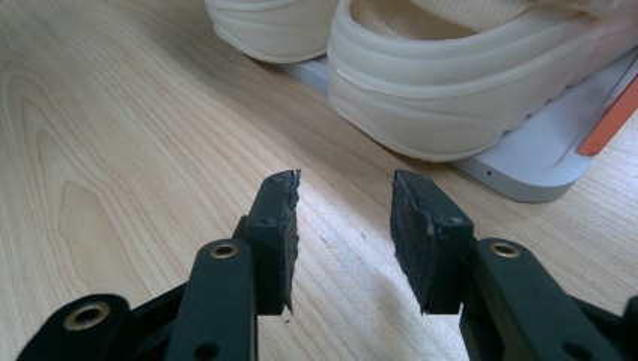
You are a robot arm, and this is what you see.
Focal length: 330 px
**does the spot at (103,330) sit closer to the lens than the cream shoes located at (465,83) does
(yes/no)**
yes

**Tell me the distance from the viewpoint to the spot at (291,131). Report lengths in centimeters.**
Maybe 18.7 cm.

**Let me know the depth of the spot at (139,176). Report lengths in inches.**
Around 7.1 in.

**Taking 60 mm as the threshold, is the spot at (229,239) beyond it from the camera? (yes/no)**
yes

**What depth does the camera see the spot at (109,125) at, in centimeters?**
It's about 20.9 cm away.

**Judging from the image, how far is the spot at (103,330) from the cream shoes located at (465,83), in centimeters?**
Around 11.8 cm, point to point.

